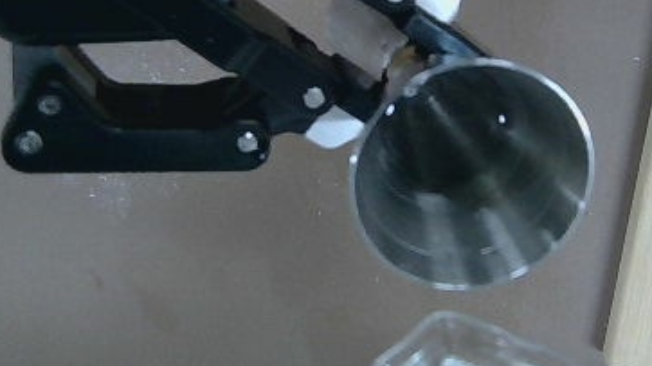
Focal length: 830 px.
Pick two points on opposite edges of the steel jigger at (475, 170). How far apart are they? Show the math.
Physical size ≈ 4.8 cm
Opposite edges: (389, 262), (558, 84)
Size in pixels = √((558 − 389)² + (262 − 84)²) = 245 px
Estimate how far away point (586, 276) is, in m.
0.47
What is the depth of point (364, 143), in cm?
15.9
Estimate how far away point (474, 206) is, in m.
0.18
